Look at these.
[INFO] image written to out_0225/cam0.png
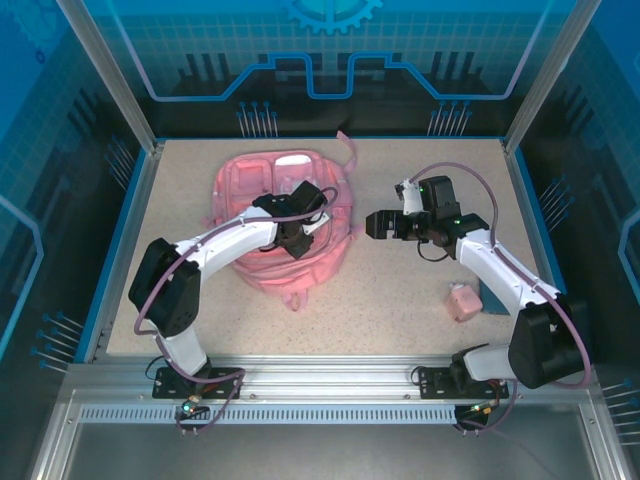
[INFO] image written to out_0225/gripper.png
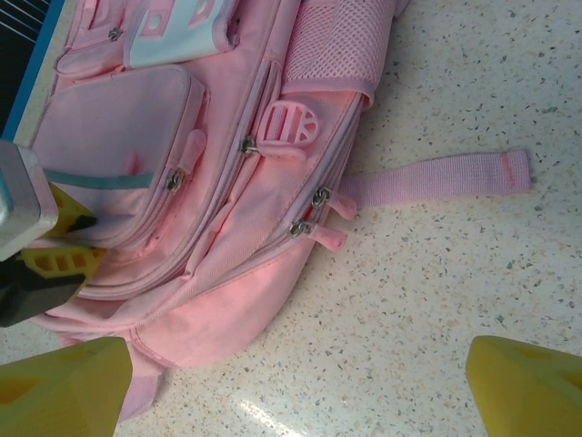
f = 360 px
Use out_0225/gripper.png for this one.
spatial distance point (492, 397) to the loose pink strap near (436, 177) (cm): 18
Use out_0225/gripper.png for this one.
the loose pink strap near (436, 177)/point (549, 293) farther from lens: loose pink strap near (436, 177)
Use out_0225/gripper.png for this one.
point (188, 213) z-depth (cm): 20
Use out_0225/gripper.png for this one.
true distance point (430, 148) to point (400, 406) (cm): 17
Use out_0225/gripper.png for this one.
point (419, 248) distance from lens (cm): 23
